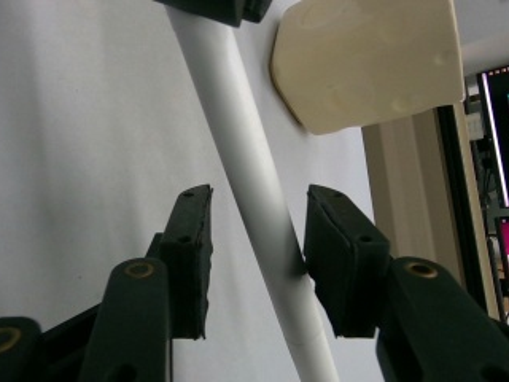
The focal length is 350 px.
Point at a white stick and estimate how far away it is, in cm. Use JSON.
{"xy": [205, 37], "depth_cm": 7.2}
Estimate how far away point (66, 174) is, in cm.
11.0
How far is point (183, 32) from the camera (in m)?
0.07
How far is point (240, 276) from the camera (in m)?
0.18
